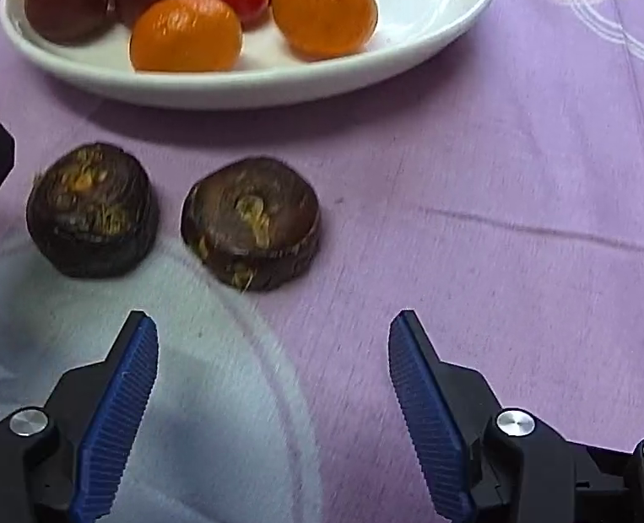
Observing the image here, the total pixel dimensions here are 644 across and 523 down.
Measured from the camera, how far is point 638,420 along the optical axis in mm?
134

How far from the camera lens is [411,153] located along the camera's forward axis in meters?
0.190

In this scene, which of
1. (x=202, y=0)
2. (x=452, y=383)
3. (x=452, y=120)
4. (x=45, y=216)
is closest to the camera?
(x=452, y=383)

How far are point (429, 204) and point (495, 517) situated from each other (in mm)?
123

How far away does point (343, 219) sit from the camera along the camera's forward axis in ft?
0.565

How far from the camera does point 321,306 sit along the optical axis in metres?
0.155

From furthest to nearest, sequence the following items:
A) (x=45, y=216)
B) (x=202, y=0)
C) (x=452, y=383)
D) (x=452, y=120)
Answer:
(x=452, y=120) > (x=202, y=0) > (x=45, y=216) > (x=452, y=383)

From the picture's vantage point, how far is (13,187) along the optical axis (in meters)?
0.173

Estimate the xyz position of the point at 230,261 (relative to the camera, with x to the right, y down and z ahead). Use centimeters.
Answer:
(-2.6, 0.0, 14.5)

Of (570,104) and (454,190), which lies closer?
(454,190)

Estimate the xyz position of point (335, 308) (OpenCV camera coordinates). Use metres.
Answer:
(0.004, 0.014, 0.155)

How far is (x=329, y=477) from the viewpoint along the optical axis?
5.04 inches

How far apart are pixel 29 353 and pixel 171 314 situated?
0.047 meters

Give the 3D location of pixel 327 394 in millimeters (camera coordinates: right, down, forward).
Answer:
(2, 37, 140)

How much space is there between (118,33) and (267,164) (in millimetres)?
126

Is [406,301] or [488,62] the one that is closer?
[406,301]

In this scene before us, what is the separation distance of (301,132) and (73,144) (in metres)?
0.091

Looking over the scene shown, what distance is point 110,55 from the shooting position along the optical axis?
0.681 feet

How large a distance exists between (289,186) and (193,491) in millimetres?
91

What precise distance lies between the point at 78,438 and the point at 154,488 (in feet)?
0.188

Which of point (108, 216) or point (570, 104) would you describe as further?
point (570, 104)

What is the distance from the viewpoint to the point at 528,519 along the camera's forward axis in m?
0.062

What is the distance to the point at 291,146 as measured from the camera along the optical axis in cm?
18.9
